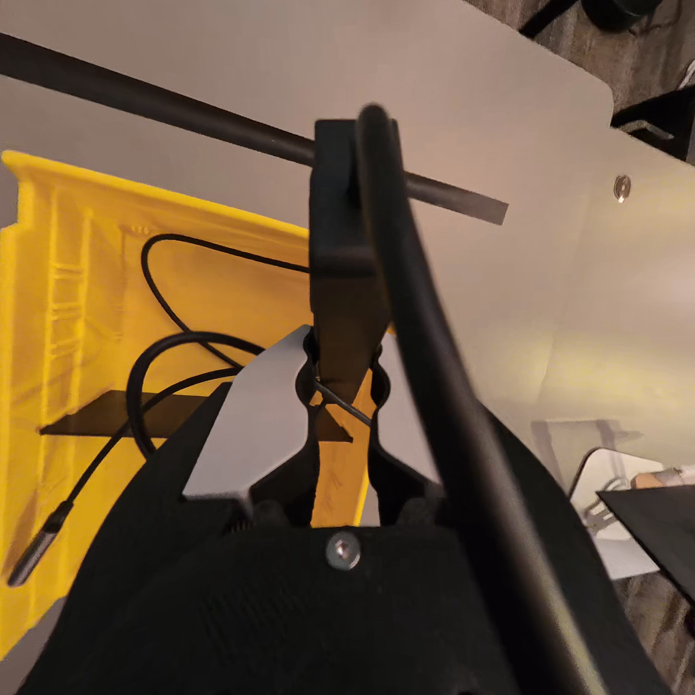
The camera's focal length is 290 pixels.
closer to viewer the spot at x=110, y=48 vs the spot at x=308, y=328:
The spot at x=308, y=328
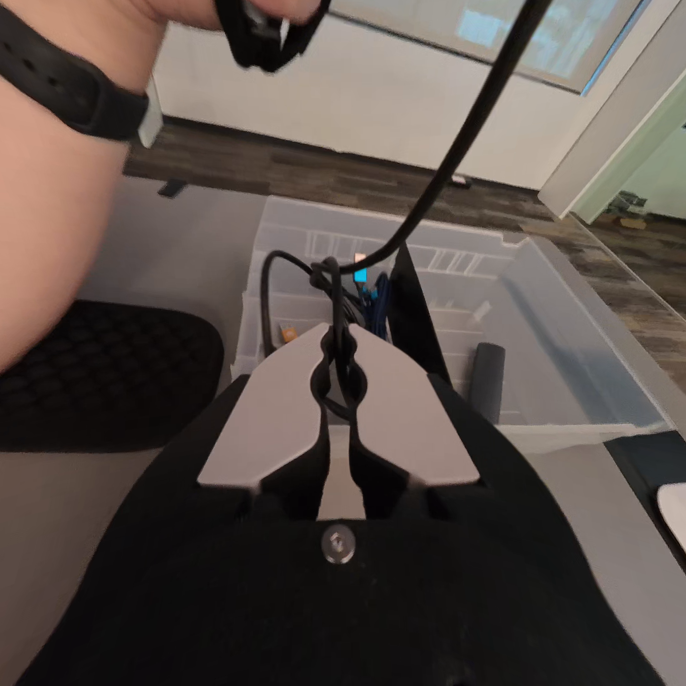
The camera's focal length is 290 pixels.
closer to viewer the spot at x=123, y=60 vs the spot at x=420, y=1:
The spot at x=123, y=60
